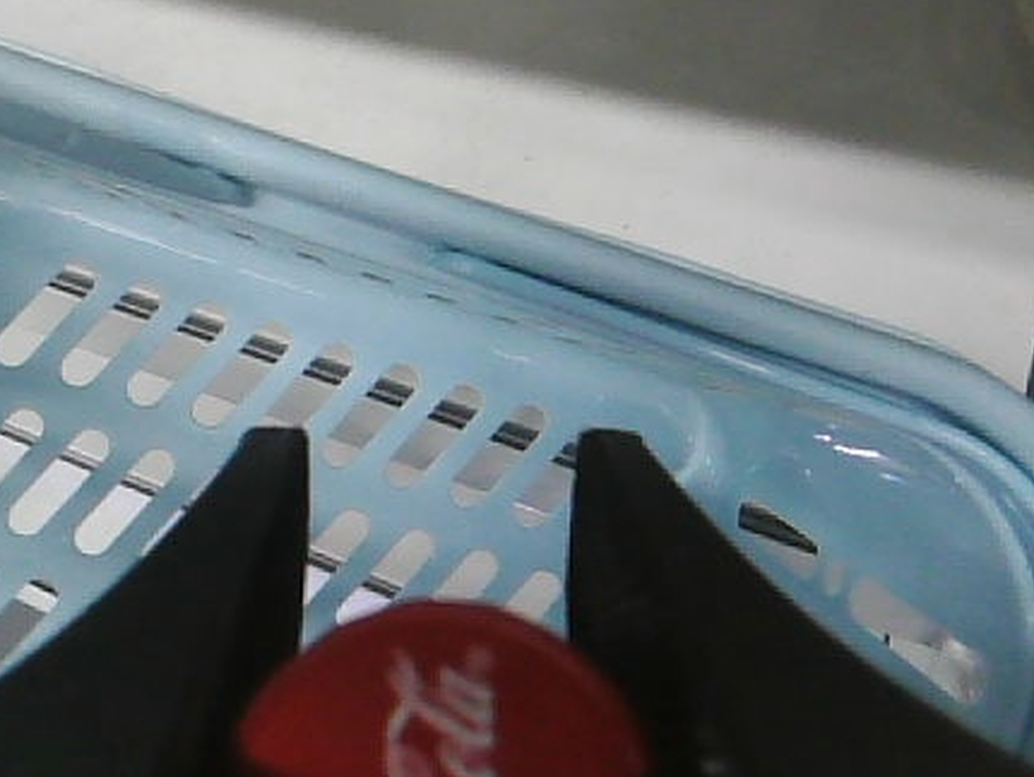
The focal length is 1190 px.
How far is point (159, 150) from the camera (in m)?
0.182
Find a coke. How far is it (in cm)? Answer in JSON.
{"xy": [448, 734], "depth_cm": 7.4}
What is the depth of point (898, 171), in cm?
40.5
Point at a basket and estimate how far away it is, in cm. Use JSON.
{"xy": [893, 388], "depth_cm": 16.9}
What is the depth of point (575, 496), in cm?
12.0
